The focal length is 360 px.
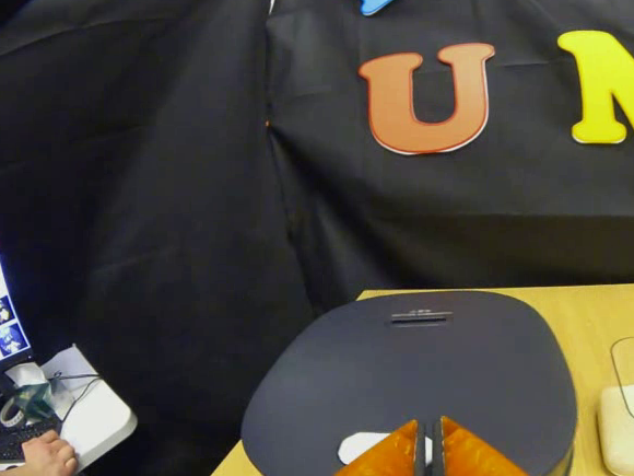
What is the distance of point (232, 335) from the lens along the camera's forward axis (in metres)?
0.87

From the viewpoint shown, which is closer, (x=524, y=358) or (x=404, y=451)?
(x=404, y=451)

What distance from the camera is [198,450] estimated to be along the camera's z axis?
0.81 metres

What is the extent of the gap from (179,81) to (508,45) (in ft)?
2.49

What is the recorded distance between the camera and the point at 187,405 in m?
0.81

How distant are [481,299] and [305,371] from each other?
0.17m

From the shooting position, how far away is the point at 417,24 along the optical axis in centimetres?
66.4

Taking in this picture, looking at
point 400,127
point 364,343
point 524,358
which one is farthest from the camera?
point 400,127

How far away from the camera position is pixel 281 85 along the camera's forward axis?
86.1 cm

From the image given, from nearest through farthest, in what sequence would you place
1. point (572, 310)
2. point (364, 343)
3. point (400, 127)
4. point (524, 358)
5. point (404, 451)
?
point (404, 451), point (524, 358), point (364, 343), point (572, 310), point (400, 127)

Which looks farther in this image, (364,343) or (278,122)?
(278,122)

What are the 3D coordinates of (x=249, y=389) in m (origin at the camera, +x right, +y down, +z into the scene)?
(-0.219, 0.463, 0.892)

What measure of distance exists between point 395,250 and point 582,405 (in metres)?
0.58

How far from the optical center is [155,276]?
2.550ft

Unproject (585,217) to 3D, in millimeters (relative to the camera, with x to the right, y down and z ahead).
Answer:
(509, -63, 524)

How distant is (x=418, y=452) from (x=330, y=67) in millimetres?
912

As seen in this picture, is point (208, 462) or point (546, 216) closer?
point (546, 216)

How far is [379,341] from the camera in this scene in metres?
0.24

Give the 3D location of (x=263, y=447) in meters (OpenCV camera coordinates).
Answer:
(-0.040, 0.125, 0.159)

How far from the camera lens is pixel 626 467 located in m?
0.14

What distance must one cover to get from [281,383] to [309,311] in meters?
0.75

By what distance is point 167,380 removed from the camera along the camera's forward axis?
0.79 metres

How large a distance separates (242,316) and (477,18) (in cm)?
98.9
